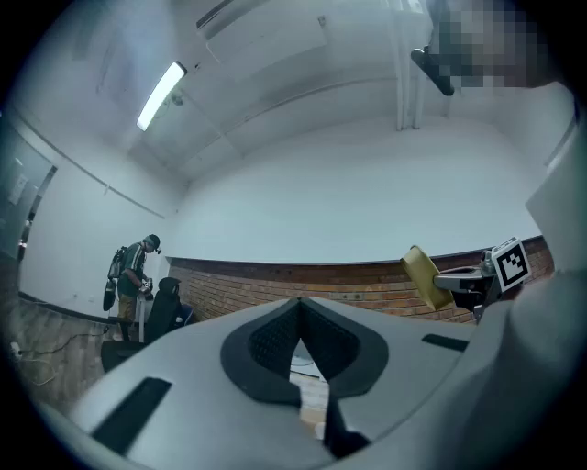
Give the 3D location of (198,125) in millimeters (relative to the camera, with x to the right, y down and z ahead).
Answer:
(-1428, -1604, 1502)

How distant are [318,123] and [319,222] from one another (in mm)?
1430

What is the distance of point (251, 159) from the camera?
1872 mm

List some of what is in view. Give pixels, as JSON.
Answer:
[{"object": "container", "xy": [422, 278]}]

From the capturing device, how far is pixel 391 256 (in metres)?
0.784

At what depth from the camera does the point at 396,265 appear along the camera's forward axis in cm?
86.0

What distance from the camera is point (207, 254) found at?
1.452m

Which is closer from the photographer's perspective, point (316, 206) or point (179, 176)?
point (316, 206)

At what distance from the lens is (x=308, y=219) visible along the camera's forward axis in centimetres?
111.9

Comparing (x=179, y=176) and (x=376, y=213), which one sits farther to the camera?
(x=179, y=176)

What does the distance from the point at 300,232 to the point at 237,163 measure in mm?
1733

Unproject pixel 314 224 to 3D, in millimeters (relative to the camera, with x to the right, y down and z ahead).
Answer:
(155, -67, 1085)

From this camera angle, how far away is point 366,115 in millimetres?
1312

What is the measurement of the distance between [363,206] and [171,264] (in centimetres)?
306.7

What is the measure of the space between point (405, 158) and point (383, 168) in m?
0.270

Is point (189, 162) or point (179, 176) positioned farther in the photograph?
point (179, 176)

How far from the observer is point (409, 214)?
82.3 centimetres

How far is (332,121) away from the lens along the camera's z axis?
4.839 feet
